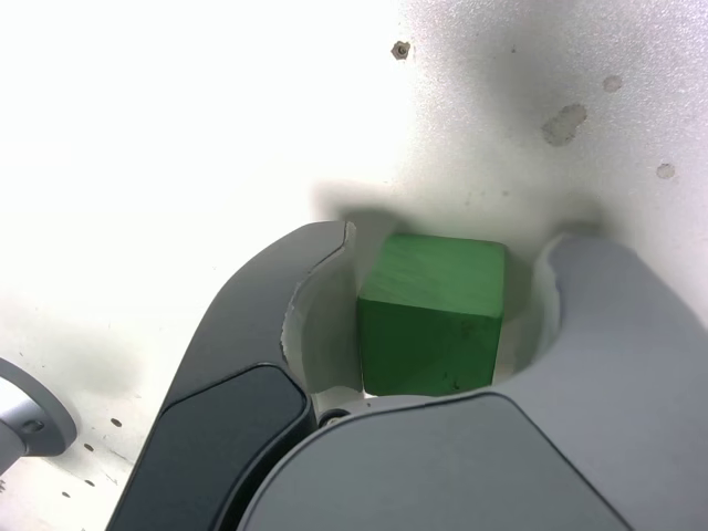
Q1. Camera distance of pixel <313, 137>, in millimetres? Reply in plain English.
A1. In this image, the depth of pixel <313, 137> is roughly 145 millimetres.

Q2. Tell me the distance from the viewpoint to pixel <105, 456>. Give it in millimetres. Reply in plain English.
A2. In camera coordinates, pixel <105, 456> has a depth of 341 millimetres.

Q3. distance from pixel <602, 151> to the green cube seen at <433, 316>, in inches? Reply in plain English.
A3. A string stretched from pixel <602, 151> to the green cube seen at <433, 316> would measure 2.7 inches.

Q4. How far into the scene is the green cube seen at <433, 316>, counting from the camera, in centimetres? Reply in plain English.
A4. The distance from the camera to the green cube seen at <433, 316> is 11.4 centimetres.

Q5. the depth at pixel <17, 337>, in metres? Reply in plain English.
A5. The range from the camera to pixel <17, 337> is 0.280 metres.

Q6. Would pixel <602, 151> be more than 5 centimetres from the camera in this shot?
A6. Yes.

